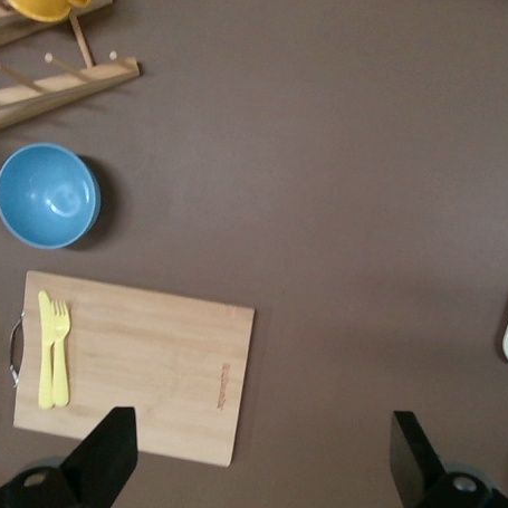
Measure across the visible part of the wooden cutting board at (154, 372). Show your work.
Physical size ≈ 32.2 cm
Edge pixels: (23, 350), (241, 388)
Size in the image = sqrt((241 - 23)^2 + (388 - 350)^2) = 221 px
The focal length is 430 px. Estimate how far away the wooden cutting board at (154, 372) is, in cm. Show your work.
Depth = focal length * physical size / size in the image = 430 * 32.2 / 221 = 62.7 cm
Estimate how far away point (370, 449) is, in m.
0.631
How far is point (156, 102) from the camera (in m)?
0.589
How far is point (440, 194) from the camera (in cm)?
58.9
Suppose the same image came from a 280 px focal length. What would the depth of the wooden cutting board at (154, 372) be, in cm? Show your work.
Depth = focal length * physical size / size in the image = 280 * 32.2 / 221 = 40.8 cm
